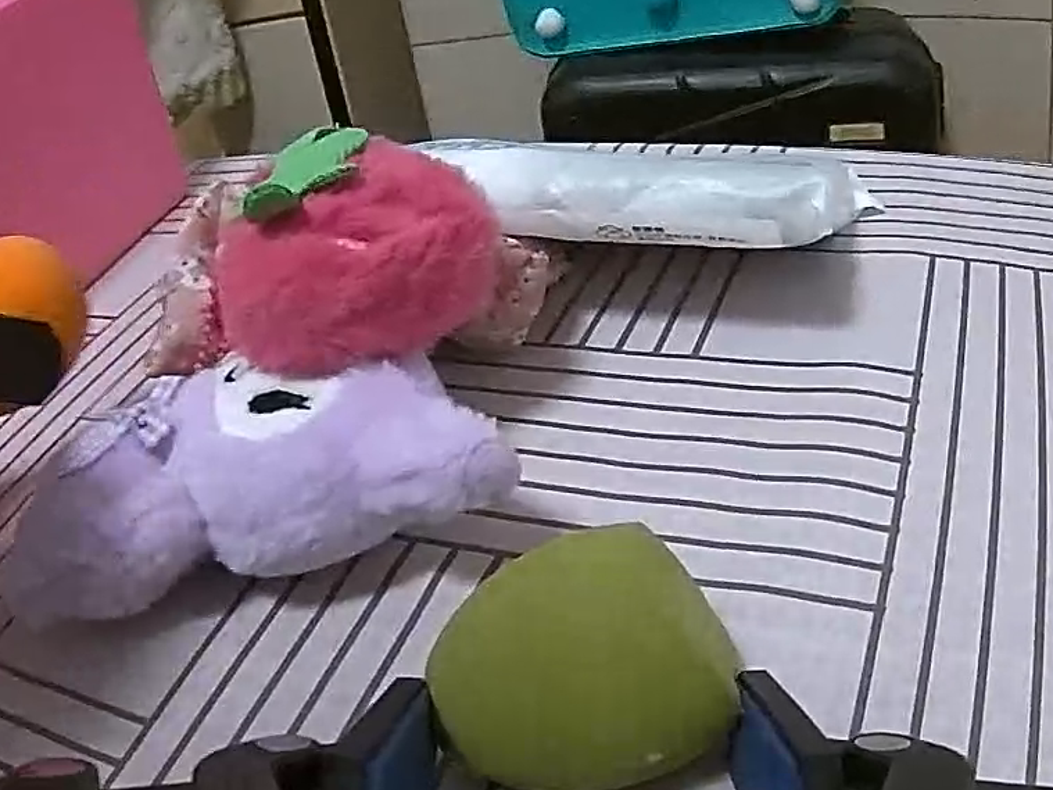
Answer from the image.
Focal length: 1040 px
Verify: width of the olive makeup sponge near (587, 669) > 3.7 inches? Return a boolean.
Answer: False
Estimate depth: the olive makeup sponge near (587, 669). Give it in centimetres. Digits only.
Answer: 13.2
